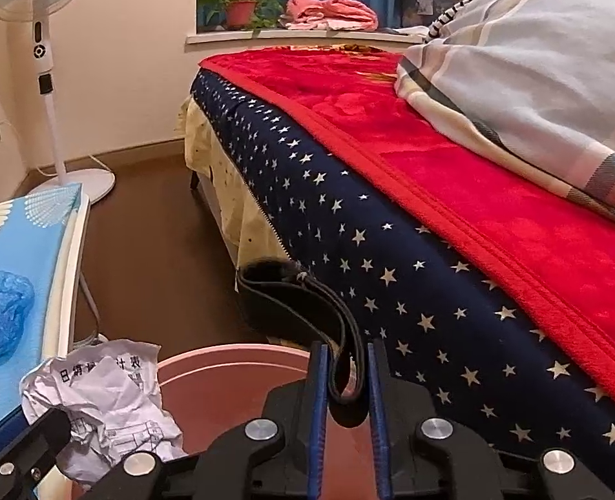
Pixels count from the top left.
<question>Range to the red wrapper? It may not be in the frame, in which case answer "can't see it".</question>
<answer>can't see it</answer>
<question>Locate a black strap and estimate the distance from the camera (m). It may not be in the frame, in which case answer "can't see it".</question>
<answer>x=309, y=316, 0.131 metres</answer>
